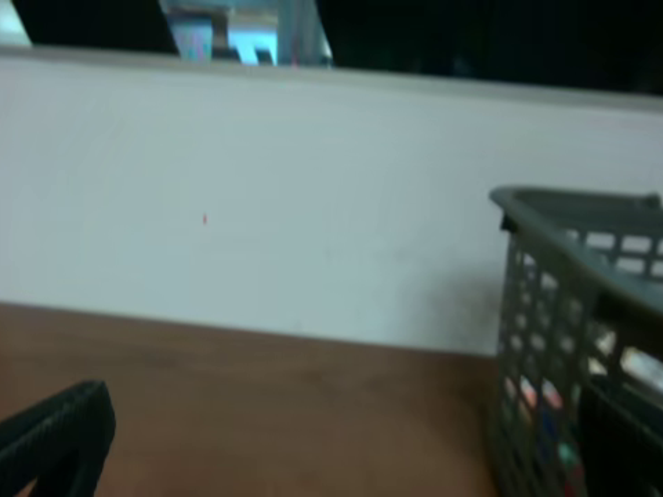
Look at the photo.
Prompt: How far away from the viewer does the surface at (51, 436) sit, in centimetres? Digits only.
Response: 7.3

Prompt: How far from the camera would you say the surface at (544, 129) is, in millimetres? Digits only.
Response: 574

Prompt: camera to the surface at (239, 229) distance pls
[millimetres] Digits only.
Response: 639

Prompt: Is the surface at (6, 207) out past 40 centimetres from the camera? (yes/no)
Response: Yes.

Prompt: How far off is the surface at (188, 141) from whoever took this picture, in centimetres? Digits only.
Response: 60.4

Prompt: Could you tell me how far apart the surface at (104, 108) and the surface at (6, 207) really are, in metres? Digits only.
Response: 0.223

